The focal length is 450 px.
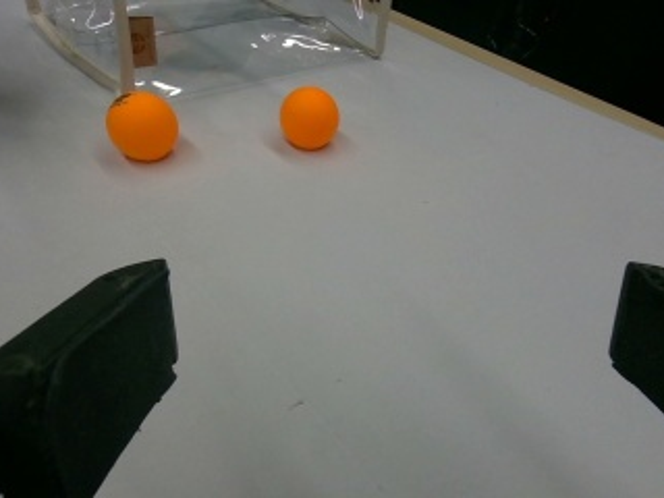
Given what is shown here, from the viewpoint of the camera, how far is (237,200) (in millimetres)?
265

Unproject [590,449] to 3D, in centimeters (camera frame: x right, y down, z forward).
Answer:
(10.2, 7.9, 17.2)

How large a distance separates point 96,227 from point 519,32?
1.963 metres

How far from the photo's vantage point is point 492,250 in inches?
9.91

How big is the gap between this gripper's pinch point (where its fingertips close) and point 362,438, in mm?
87

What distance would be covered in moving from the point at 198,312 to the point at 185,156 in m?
0.128

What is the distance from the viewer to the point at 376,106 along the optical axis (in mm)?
366

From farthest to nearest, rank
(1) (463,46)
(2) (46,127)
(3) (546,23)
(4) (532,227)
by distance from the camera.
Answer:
(3) (546,23) → (1) (463,46) → (2) (46,127) → (4) (532,227)

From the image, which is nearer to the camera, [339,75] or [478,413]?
[478,413]

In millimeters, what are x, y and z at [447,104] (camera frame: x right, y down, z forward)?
(99, -124, 381)

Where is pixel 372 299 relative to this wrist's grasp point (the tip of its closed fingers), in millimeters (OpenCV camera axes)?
(5, 18, 107)

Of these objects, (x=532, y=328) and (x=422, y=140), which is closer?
(x=532, y=328)

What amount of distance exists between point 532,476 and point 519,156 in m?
0.237

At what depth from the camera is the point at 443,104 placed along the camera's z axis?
0.380 metres

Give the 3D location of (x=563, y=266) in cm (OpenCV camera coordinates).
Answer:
(13.1, 1.0, 24.7)

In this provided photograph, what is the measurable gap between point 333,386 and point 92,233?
148mm

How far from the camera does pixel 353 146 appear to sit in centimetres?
31.9

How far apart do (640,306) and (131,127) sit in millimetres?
260

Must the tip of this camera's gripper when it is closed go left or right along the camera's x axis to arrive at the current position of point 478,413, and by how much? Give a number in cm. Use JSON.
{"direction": "right", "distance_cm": 4.5}

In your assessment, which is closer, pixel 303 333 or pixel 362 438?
pixel 362 438

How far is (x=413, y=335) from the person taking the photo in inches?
8.08

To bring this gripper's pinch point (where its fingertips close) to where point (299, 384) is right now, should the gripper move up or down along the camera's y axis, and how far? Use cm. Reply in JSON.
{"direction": "down", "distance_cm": 4.9}

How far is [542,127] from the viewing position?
0.368 meters

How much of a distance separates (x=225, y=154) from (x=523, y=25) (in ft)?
6.153

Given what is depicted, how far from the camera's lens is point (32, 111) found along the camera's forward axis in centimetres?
31.5

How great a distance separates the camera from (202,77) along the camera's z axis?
37.5 cm

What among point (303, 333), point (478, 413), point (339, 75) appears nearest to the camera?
point (478, 413)
